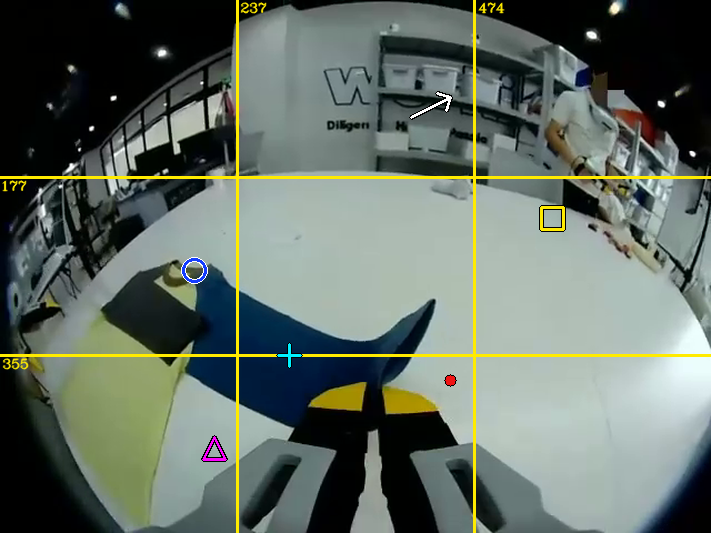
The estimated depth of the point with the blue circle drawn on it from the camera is 35.7 cm.
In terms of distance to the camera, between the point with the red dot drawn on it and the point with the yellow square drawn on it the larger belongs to the point with the yellow square drawn on it.
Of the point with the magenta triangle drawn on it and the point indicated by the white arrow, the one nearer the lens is the point with the magenta triangle drawn on it.
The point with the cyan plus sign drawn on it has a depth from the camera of 24.0 cm.
